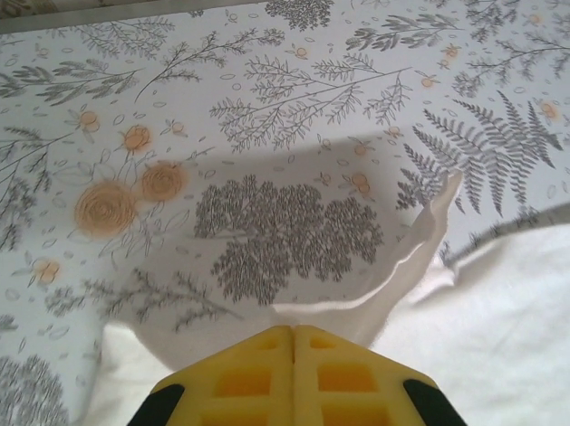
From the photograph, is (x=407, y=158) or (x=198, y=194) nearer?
(x=198, y=194)

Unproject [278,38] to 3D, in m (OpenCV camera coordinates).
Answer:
(-0.005, -0.144, 0.290)

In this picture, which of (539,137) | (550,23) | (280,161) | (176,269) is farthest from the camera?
(550,23)

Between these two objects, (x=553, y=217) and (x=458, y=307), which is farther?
(x=553, y=217)

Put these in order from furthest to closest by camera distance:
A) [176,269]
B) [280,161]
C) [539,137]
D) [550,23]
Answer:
1. [550,23]
2. [539,137]
3. [280,161]
4. [176,269]

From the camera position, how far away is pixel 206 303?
0.228 m

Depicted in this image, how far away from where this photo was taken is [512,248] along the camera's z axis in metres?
0.258

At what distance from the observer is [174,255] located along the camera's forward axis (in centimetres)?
23.5

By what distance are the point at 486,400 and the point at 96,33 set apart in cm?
38.7

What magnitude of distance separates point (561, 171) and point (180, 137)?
0.301 meters

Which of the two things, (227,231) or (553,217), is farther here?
(553,217)

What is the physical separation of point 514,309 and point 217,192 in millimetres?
226

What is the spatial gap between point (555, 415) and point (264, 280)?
0.210 meters

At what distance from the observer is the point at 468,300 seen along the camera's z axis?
0.245m

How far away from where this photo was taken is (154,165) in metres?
0.250

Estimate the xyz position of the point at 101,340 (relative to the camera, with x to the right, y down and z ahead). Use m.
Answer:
(-0.113, 0.079, 0.217)

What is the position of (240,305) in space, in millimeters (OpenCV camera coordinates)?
(-29, 60, 230)

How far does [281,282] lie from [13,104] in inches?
9.08

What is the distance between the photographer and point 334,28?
29.8cm

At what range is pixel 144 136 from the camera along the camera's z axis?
0.255 metres

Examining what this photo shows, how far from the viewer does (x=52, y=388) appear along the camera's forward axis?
0.207 m

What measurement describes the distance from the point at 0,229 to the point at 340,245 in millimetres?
225

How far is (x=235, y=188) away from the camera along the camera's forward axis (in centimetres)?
25.1
